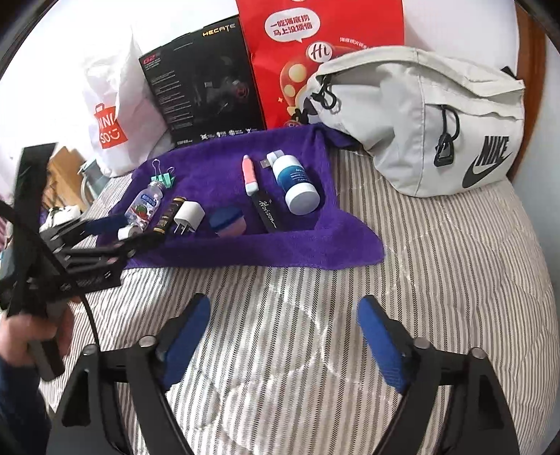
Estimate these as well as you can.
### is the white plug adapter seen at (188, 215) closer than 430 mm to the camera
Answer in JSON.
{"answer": true}

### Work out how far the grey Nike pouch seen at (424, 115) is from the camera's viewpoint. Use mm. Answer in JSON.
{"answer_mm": 160}

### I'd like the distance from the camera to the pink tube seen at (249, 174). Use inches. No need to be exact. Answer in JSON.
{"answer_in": 11}

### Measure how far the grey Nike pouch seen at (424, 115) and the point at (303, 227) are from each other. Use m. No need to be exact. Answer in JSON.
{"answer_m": 0.17}

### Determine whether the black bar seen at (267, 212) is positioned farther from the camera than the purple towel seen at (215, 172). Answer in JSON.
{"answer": false}

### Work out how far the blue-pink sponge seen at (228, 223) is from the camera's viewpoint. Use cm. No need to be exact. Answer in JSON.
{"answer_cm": 22}

